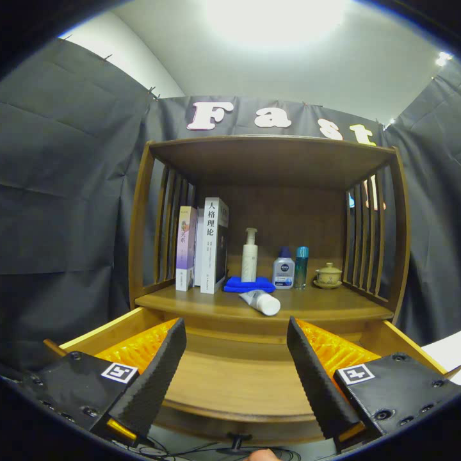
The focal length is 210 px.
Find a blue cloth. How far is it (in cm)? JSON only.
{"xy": [234, 285], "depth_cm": 53.6}
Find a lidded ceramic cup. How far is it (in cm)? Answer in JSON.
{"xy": [328, 275], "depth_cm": 57.7}
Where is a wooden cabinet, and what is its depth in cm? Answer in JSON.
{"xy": [269, 160], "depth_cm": 48.4}
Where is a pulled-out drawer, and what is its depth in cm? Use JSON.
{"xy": [237, 384], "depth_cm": 27.2}
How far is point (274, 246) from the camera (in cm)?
69.7
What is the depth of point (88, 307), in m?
0.676
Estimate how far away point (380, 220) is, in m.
0.427
